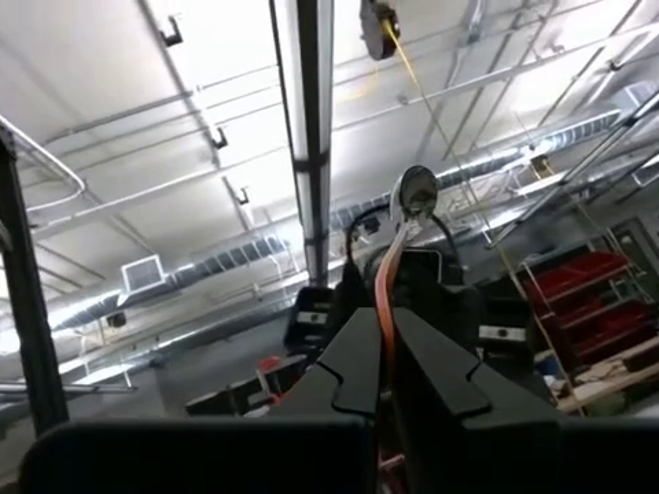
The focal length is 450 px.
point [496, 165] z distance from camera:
175.9 in
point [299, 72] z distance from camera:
64.5 in
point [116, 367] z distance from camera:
187.3 in
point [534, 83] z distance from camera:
151.7 in
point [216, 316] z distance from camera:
193.5 in
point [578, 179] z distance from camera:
195.8 in
